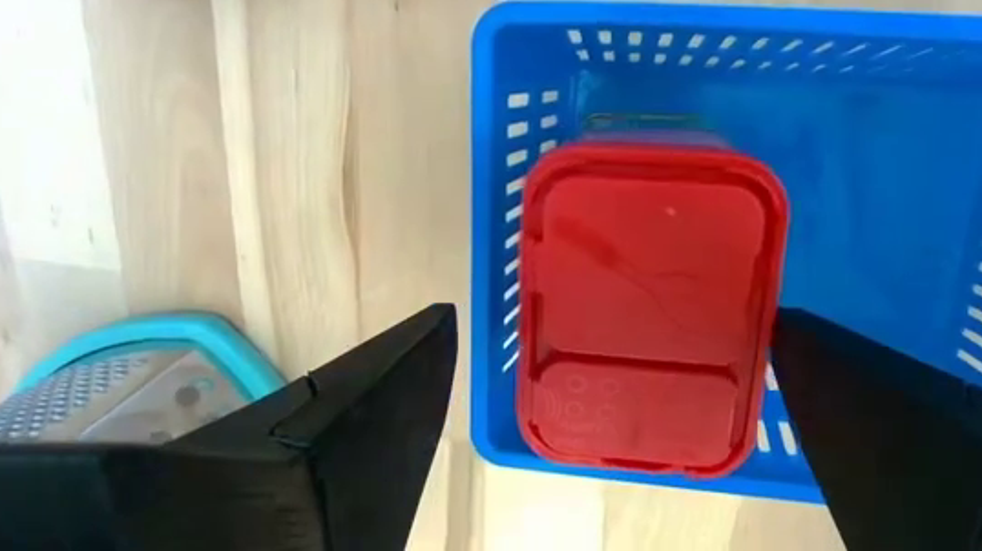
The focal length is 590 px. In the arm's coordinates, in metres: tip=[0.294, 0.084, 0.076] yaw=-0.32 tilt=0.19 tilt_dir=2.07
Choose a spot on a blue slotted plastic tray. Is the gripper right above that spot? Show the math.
Blue slotted plastic tray: at (920, 170)
Going straight down, the gripper lands at: (613, 331)
Error right in the picture ~ 0.086 m
Error up in the picture ~ 0.021 m
Picture right, in the arm's axes = (cos(yaw), sin(yaw)) = (cos(-0.32), sin(-0.32)) = (0.949, -0.315)
Picture up, in the arm's axes = (-sin(yaw), cos(yaw)) = (0.315, 0.949)
Move = error right * picture right + error up * picture up = 0.086 * (0.949, -0.315) + 0.021 * (0.315, 0.949) = (0.088, -0.007) m
New position = tip + move = (0.294, 0.084) + (0.088, -0.007) = (0.382, 0.077) m
Length of the move = sqrt(0.088**2 + (-0.007)**2) = 0.088 m
Lined up (within 0.02 m)? 0.088 >= 0.02, so no
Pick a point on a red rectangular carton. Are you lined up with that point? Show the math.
Red rectangular carton: at (650, 311)
Going straight down, the gripper lands at: (613, 331)
Error right in the picture ~ 0.007 m
Error up in the picture ~ 0.004 m
Picture right, in the arm's axes = (cos(yaw), sin(yaw)) = (cos(-0.32), sin(-0.32)) = (0.949, -0.315)
Picture up, in the arm's axes = (-sin(yaw), cos(yaw)) = (0.315, 0.949)
Move = error right * picture right + error up * picture up = 0.007 * (0.949, -0.315) + 0.004 * (0.315, 0.949) = (0.008, 0.002) m
New position = tip + move = (0.294, 0.084) + (0.008, 0.002) = (0.302, 0.086) m
Length of the move = sqrt(0.008**2 + 0.002**2) = 0.008 m
Lined up (within 0.02 m)? 0.008 < 0.02, so yes
